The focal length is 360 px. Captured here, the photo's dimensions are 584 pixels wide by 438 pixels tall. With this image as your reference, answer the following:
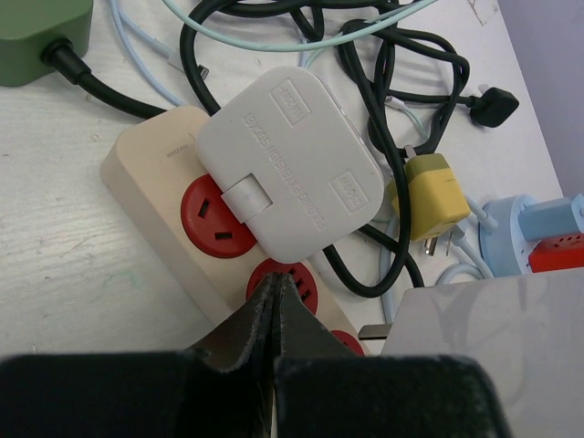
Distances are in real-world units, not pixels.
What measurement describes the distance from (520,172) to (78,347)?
0.450 metres

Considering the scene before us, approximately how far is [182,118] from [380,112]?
0.133 meters

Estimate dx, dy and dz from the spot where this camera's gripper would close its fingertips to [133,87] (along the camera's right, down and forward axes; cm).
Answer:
(-6.9, -8.8, 1.7)

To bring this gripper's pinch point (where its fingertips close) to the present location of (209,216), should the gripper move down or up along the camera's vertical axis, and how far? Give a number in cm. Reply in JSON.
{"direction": "up", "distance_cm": 2.6}

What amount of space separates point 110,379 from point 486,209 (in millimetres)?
362

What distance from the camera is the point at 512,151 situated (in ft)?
1.335

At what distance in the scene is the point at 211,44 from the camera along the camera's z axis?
19.6 cm

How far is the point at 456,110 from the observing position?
34.8 centimetres

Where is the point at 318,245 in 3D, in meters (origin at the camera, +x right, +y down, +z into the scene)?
(0.008, 0.009, 0.133)

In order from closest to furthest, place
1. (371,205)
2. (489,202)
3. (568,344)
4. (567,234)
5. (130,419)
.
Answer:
(130,419)
(568,344)
(371,205)
(567,234)
(489,202)

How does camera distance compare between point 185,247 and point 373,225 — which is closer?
point 185,247

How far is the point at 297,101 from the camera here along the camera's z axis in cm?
12.0

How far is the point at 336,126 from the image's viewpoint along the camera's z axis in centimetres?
12.0

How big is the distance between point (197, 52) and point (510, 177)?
0.352 meters

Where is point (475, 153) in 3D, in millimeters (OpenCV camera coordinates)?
(177, -68, 353)

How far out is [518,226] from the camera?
1.048 ft

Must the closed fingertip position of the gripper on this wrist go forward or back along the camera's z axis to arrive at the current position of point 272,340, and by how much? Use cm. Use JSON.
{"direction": "back", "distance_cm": 6.2}

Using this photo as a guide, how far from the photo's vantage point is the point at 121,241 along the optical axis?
14.9 cm

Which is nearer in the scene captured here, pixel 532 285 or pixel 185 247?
pixel 532 285

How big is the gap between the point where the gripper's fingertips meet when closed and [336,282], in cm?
7.2

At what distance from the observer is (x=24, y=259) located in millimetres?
128

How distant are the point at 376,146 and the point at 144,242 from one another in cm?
16.6

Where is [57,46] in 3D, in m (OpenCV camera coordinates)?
(-0.091, -0.066, 0.132)

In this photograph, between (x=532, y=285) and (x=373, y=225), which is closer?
(x=532, y=285)

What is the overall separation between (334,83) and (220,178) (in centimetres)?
15.1

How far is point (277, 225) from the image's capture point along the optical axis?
0.134m

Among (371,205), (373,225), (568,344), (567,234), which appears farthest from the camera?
(567,234)
